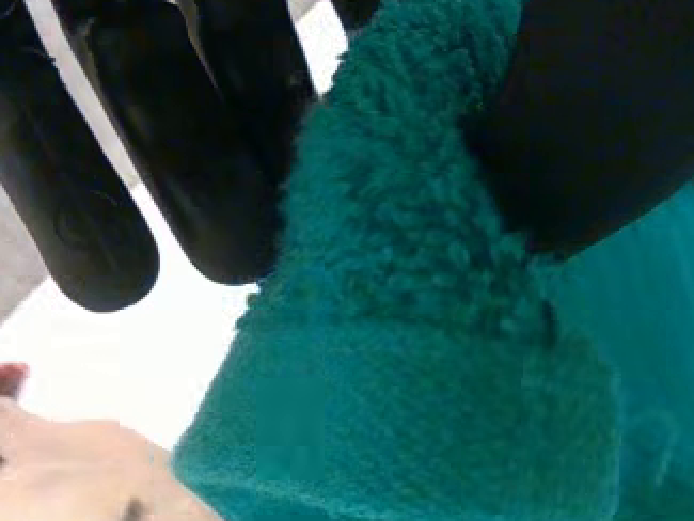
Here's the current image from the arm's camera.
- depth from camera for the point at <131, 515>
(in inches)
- 8.6 inches.
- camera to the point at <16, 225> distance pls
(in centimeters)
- 62.8 centimeters.
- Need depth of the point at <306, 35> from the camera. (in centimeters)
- 67.0 centimeters.
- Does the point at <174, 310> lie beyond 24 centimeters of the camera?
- Yes.
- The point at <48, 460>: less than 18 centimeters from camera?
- No.
